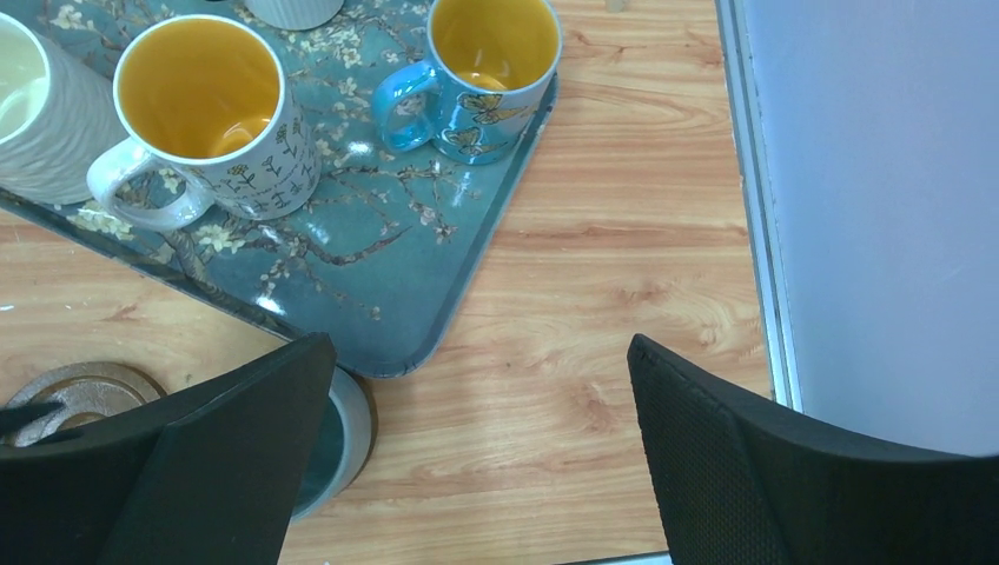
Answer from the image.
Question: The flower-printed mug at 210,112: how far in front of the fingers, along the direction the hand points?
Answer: Looks like 22.8 centimetres.

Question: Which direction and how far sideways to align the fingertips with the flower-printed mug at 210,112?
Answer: About 19.0 centimetres to the left, I think.

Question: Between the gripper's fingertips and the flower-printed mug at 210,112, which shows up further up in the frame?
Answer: The flower-printed mug at 210,112 is further up in the frame.

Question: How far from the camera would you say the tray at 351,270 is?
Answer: 38.5 centimetres or so.

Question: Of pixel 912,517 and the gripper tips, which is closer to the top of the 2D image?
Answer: The gripper tips are nearer the top of the 2D image than pixel 912,517.

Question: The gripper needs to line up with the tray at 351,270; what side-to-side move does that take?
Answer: Looks like 10.4 centimetres to the left.

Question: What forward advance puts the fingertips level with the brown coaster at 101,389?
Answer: Around 8.2 centimetres to go.

